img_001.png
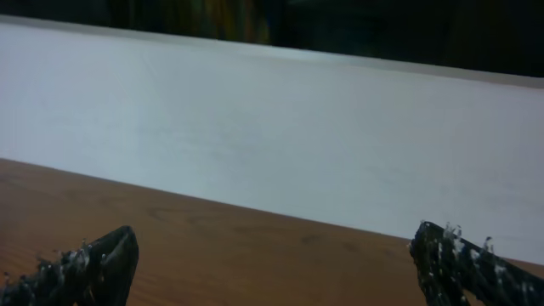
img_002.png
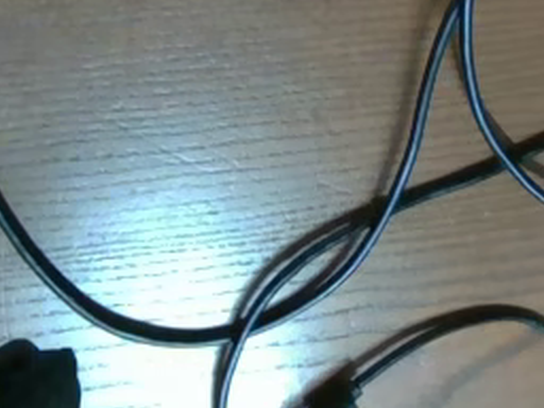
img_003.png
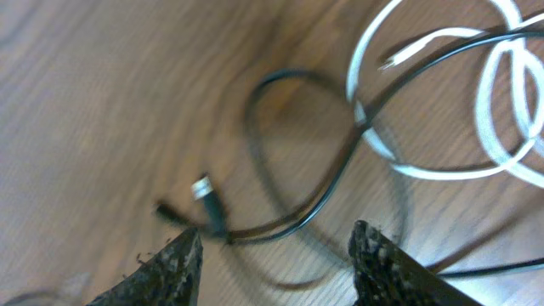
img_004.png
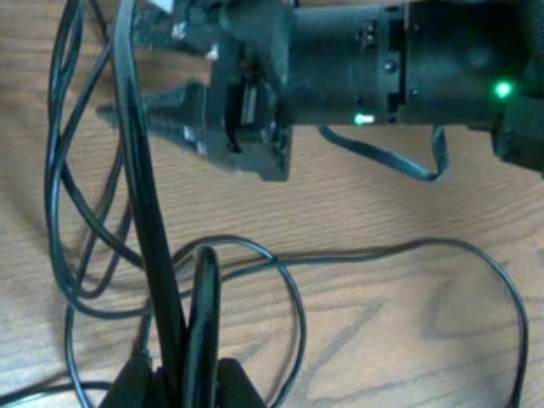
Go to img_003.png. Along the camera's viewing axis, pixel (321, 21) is 19.4cm out.
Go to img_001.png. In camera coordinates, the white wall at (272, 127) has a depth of 61.9cm.
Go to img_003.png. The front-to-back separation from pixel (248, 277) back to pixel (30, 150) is 6.2cm.
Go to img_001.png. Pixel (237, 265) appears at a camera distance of 45.6cm.
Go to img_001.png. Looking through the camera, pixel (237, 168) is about 65.3cm away.
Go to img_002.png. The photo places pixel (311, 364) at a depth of 28.0cm.
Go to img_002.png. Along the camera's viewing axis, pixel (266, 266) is 26.1cm out.
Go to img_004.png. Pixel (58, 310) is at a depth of 32.9cm.
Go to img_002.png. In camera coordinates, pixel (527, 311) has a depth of 29.3cm.
